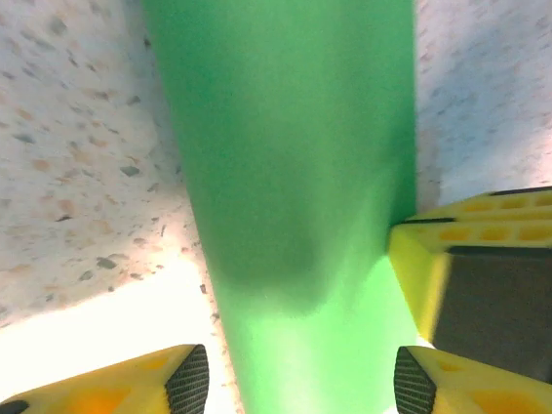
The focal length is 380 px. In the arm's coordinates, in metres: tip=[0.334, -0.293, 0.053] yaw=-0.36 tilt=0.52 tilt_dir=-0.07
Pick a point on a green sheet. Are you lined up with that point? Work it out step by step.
Green sheet: pixel (320, 300)
Going straight down, the gripper lands at: (253, 304)
Offset right in the image ≈ 0.024 m
Offset up in the image ≈ -0.003 m
Image right, in the arm's axes = (cos(yaw), sin(yaw)) = (cos(-0.36), sin(-0.36)) = (0.936, -0.352)
Image up, in the arm's axes = (-sin(yaw), cos(yaw)) = (0.352, 0.936)
Move = offset right · image right + offset up · image up = 0.024 · (0.936, -0.352) + (-0.003) · (0.352, 0.936) = (0.021, -0.011) m
Goal = tip + move = (0.334, -0.293) + (0.021, -0.011) = (0.355, -0.304) m
Length of the move = √(0.021² + (-0.011)²) = 0.024 m
Lined up (within 0.02 m)? 0.024 ≥ 0.02, so no
